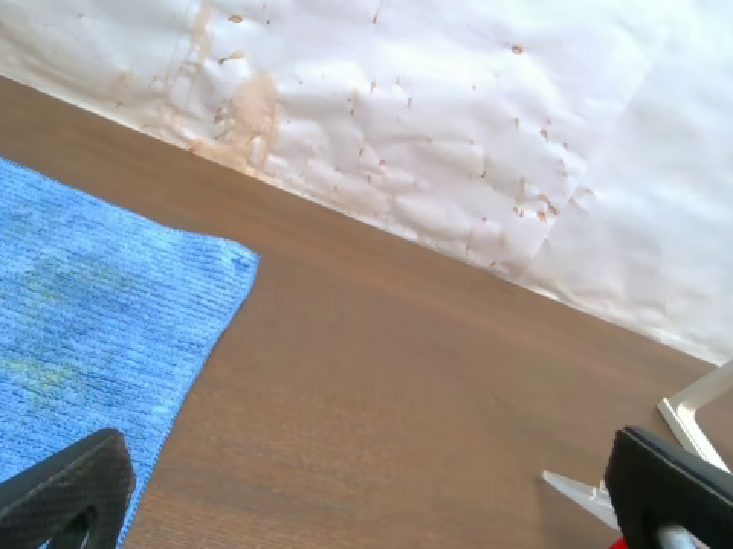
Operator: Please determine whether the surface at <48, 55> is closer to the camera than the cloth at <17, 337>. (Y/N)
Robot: N
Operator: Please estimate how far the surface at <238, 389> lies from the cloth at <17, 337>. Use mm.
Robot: 129 millimeters
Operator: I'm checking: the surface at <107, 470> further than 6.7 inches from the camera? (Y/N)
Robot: N
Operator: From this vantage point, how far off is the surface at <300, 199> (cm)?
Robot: 59.7 centimeters
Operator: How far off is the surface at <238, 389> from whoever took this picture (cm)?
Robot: 31.6 centimeters
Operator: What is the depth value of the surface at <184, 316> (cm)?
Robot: 34.6 centimeters
